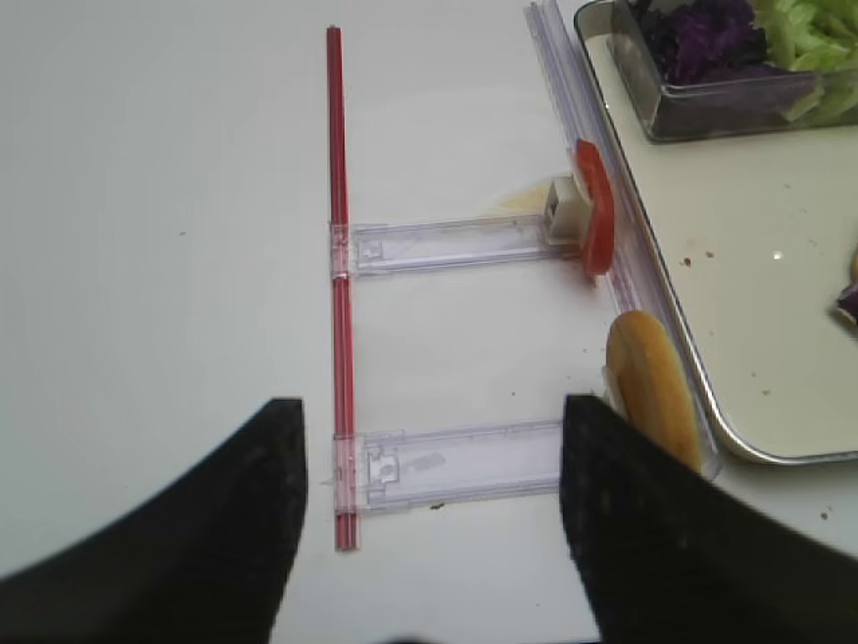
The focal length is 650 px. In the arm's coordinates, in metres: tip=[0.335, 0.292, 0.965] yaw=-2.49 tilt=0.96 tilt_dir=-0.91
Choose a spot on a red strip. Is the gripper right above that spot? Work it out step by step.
Red strip: pixel (343, 352)
Where the gripper would land: (436, 611)
Offset right in the image ≈ -0.051 m
Offset up in the image ≈ 0.132 m
Image right, in the arm's axes = (cos(yaw), sin(yaw)) = (cos(-2.49), sin(-2.49)) = (-0.795, -0.606)
Image up, in the arm's axes = (-sin(yaw), cos(yaw)) = (0.606, -0.795)
Move = offset right × image right + offset up × image up = -0.051 × (-0.795, -0.606) + 0.132 × (0.606, -0.795) = (0.121, -0.074) m
Goal = tip + move = (0.335, 0.292) + (0.121, -0.074) = (0.456, 0.218) m
Length of the move = √(0.121² + (-0.074)²) = 0.142 m
Lined up (within 0.02 m)? 0.142 ≥ 0.02, so no
